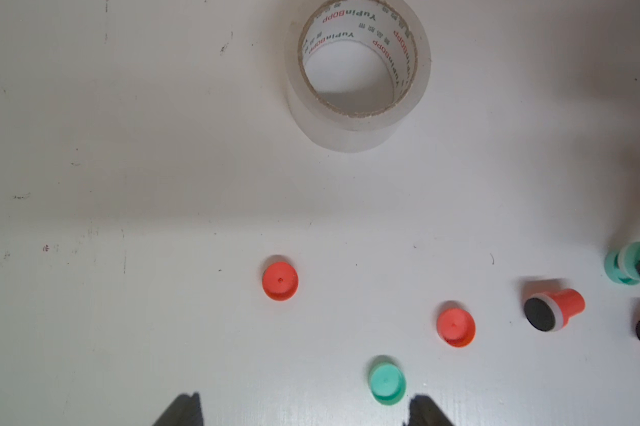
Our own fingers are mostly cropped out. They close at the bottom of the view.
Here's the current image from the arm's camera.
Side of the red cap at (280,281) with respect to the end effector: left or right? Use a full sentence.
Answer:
In the photo, the red cap at (280,281) is found to the left of the gripper.
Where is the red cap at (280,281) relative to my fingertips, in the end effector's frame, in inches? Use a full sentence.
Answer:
The hand-frame displacement from the fingertips to the red cap at (280,281) is 0.7 inches to the left, 2.5 inches down and 5.6 inches forward.
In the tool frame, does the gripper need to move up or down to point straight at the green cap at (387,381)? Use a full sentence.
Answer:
In gripper coordinates, the vertical direction toward the green cap at (387,381) is down.
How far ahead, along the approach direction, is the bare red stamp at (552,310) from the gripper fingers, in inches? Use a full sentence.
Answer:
Counting only the direction the gripper points, the bare red stamp at (552,310) is ahead of the jaw tips by 4.8 inches.
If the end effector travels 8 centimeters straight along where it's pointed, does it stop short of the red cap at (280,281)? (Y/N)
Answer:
Y
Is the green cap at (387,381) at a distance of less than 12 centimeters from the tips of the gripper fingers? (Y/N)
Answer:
N
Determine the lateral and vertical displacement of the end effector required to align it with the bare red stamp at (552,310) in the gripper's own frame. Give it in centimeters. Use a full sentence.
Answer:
The in-plane displacement from the gripper axis to the bare red stamp at (552,310) amounts to 17.1 centimeters to the right and 7.1 centimeters down.
